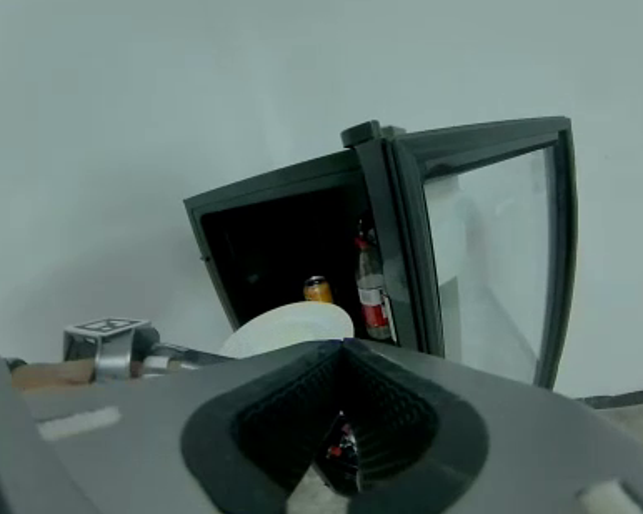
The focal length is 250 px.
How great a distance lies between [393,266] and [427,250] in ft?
0.11

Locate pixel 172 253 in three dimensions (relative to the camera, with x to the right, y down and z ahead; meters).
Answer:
(-0.408, -0.001, 0.650)

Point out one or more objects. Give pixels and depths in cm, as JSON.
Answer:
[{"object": "plate", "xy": [287, 333], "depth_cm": 31.3}, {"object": "fridge", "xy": [287, 243], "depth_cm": 58.7}]

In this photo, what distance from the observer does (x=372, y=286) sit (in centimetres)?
49.7

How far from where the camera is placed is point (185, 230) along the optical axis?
677 mm

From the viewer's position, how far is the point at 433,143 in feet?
0.58

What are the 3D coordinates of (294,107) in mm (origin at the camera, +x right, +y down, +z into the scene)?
(-89, -440, 668)

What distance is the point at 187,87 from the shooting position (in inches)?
24.95

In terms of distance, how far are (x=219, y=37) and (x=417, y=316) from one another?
1.05 meters

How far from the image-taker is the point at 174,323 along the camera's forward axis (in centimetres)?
65.7

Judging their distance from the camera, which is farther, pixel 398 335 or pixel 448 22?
pixel 448 22

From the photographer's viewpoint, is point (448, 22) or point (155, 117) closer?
point (448, 22)

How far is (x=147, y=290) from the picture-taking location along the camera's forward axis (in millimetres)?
601

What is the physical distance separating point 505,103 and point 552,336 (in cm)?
53.0

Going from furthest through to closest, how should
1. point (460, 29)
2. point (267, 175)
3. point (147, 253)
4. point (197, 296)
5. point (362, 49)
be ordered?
point (197, 296) → point (147, 253) → point (362, 49) → point (460, 29) → point (267, 175)

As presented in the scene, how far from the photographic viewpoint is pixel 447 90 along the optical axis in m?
0.46

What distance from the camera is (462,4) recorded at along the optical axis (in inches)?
13.47

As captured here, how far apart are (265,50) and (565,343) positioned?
1153mm
